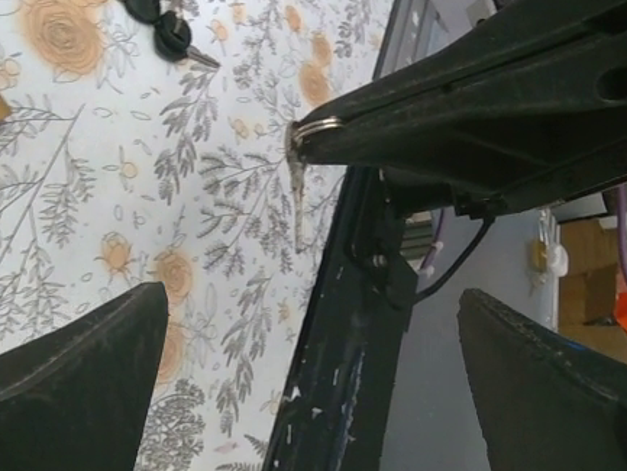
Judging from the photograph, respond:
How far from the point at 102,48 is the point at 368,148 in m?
0.22

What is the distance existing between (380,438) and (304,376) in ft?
0.34

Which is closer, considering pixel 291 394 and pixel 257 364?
pixel 257 364

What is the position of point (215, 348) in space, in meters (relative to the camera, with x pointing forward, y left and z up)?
(0.343, 0.059, -0.068)

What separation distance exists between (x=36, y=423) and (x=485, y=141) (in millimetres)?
135

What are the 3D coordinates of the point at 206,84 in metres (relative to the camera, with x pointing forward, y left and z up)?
(0.371, 0.070, 0.098)

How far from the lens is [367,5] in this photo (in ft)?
1.85

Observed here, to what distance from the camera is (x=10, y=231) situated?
25.7 centimetres

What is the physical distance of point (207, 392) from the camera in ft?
1.09

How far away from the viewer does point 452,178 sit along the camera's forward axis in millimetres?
186

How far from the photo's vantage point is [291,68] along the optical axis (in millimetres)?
447

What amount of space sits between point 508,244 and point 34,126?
0.66 meters

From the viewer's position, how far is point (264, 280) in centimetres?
38.5

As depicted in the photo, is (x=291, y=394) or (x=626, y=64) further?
(x=291, y=394)

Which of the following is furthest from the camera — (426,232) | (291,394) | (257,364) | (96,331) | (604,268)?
(604,268)

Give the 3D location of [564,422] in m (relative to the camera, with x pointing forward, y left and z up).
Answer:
(0.087, -0.039, -0.029)

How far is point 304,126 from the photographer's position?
152 millimetres

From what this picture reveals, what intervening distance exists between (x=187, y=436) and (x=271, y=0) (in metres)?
0.32

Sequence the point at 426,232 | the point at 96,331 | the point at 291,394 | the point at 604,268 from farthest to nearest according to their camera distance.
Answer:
1. the point at 604,268
2. the point at 426,232
3. the point at 291,394
4. the point at 96,331

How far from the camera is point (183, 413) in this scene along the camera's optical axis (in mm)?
317

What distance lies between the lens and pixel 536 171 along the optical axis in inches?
7.22

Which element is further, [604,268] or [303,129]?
[604,268]

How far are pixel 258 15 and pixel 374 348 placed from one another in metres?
0.28
